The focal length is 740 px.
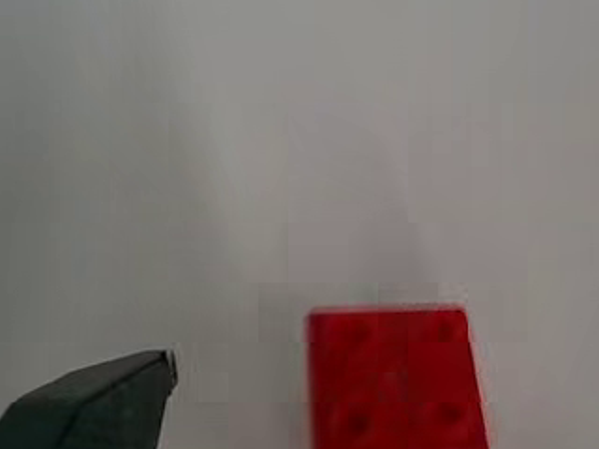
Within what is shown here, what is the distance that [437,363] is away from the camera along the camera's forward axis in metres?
0.129

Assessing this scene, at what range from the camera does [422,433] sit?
122mm

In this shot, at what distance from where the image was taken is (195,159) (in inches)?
7.85

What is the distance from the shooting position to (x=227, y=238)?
7.26 inches

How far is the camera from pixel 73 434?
0.241 feet

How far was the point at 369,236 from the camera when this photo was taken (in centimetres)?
18.5

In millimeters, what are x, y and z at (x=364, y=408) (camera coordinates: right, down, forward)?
(11, 32, 126)

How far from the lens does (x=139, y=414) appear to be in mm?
91

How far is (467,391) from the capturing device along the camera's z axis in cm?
12.5

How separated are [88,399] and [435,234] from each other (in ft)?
0.401

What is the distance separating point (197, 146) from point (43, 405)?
0.132m

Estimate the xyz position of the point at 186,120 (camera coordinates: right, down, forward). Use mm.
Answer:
(-29, -27, 207)

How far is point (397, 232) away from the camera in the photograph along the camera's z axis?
0.611 ft

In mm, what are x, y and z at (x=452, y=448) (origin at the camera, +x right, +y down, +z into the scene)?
(25, 37, 120)
